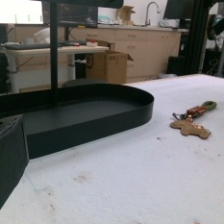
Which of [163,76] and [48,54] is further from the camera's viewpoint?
[163,76]

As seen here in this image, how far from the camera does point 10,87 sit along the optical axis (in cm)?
251.8

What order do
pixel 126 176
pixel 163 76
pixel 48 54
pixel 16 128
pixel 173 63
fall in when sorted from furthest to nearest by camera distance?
pixel 173 63 → pixel 163 76 → pixel 48 54 → pixel 126 176 → pixel 16 128

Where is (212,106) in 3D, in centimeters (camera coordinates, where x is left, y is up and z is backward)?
(-18.6, 1.1, -39.4)

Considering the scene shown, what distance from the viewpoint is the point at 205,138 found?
287mm

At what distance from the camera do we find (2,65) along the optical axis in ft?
7.738

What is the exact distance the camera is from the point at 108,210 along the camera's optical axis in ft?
0.542

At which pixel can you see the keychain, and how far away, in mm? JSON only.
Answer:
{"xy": [191, 123], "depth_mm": 320}

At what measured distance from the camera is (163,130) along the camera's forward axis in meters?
0.307

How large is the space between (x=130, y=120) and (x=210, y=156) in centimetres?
10.9

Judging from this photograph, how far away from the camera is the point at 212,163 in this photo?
0.233m

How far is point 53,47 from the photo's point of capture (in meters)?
0.332

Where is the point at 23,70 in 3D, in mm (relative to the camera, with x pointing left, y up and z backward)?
(784, 366, -1812)

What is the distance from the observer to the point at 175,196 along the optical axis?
7.23 inches

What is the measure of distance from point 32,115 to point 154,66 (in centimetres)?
325.8

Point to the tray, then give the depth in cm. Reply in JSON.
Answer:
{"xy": [60, 116], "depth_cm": 33.3}

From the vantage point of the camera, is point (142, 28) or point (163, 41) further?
point (163, 41)

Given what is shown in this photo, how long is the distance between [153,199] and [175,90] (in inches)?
15.01

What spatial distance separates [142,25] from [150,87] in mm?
2998
